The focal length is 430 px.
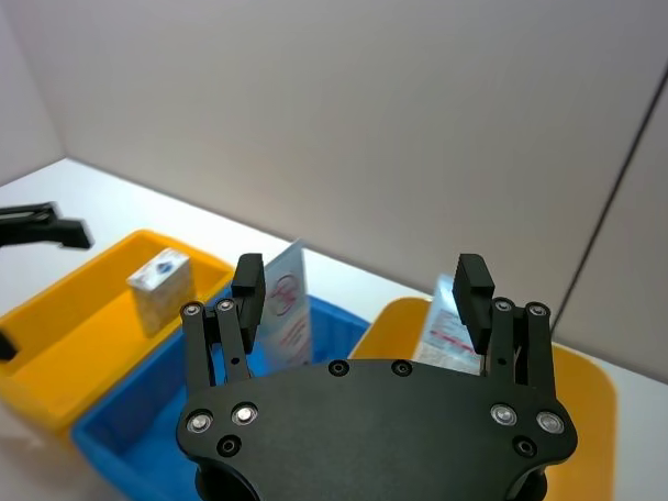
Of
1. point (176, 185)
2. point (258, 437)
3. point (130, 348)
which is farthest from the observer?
point (176, 185)

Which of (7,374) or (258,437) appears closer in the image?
(258,437)

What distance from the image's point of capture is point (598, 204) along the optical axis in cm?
40.0

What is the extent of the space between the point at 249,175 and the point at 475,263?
49.8cm

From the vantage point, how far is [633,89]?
13.31 inches

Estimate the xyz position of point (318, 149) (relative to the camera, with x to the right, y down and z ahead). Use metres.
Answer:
(-0.020, -0.123, 0.529)

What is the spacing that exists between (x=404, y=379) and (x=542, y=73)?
0.338 meters

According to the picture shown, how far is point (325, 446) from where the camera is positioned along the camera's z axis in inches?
4.24

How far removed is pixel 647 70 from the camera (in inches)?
12.91

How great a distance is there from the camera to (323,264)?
2.078 ft

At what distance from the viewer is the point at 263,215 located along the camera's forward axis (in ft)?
2.154

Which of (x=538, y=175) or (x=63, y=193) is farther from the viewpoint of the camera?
(x=63, y=193)

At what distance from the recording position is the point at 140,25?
0.593 m

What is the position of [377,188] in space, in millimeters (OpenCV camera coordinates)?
(51, -74, 513)

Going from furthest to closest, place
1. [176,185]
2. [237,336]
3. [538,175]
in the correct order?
[176,185] → [538,175] → [237,336]

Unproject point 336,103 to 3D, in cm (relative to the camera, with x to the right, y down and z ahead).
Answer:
(0.3, -16.3, 48.0)

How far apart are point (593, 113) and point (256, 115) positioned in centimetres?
37.9

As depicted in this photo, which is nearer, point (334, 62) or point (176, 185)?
point (334, 62)

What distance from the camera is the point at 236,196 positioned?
665mm

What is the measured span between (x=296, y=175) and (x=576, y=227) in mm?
333

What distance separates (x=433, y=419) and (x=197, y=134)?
614 mm

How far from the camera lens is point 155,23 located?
1.886ft

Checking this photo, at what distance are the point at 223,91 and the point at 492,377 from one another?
535 mm
